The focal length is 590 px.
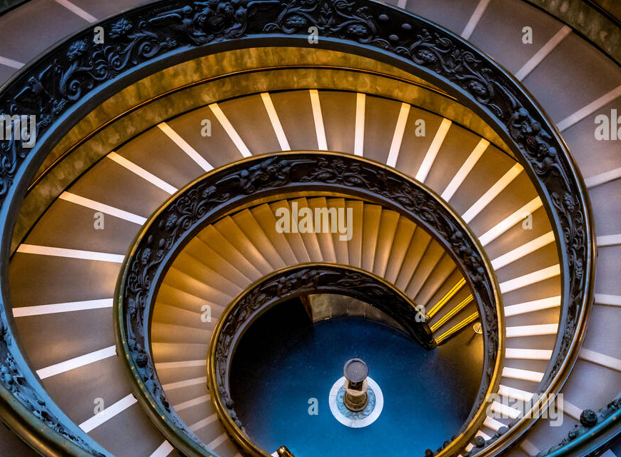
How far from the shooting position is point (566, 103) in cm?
728

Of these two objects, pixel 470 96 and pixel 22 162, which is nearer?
pixel 22 162

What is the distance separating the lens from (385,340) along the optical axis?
38.7 ft

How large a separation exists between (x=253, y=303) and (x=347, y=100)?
12.2ft

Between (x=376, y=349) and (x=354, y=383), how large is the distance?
1.86m

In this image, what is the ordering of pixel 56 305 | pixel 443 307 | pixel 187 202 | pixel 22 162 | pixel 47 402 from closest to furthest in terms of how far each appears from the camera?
1. pixel 47 402
2. pixel 22 162
3. pixel 56 305
4. pixel 187 202
5. pixel 443 307

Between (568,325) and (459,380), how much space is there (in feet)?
17.0

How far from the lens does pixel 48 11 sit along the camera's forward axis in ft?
23.5

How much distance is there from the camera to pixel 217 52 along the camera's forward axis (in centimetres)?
770

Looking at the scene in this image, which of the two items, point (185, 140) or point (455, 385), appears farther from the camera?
point (455, 385)

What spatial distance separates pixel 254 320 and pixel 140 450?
4947mm

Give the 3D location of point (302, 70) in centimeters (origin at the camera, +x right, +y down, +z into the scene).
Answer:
(-13, -246, 936)

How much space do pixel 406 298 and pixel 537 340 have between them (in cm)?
316

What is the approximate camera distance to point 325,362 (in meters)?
11.5

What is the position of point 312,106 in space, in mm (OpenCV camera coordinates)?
(31, -1970, 9662)

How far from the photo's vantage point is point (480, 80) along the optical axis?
724 cm

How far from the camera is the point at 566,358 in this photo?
5.45 meters

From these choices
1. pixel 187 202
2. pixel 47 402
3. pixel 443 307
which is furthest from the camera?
pixel 443 307

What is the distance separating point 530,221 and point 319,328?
531 centimetres

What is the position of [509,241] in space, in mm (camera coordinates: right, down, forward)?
(2777, 190, 8240)

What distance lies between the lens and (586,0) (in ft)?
24.1

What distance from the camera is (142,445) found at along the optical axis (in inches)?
220

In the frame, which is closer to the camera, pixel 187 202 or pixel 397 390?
pixel 187 202
